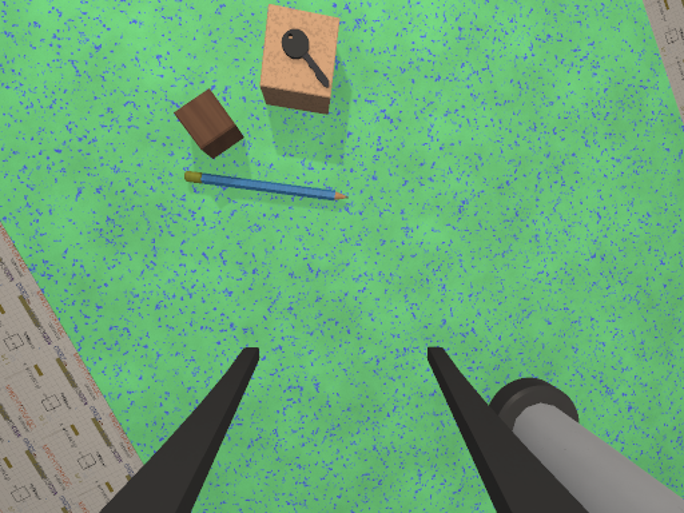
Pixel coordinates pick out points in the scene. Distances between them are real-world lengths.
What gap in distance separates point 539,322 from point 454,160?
0.612 ft

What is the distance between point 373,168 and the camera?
0.955 feet

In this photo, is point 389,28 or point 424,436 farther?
point 424,436

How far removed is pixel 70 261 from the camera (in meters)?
0.270

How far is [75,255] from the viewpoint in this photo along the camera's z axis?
0.886 ft

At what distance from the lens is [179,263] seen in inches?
10.99

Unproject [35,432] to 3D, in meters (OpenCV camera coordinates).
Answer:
(-1.083, 0.620, 1.094)

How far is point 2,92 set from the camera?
25.6 cm

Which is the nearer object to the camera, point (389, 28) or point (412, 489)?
point (389, 28)

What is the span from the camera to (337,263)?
294 millimetres

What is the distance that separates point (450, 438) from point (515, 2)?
1.417 feet

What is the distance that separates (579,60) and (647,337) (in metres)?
0.296

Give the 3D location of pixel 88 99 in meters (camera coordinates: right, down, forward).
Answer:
(-0.215, -0.133, 0.263)

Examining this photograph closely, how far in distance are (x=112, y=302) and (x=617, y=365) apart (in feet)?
1.663

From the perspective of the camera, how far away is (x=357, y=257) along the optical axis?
29.5cm

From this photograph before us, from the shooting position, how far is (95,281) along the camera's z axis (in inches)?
10.75

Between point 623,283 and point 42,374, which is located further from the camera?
point 42,374
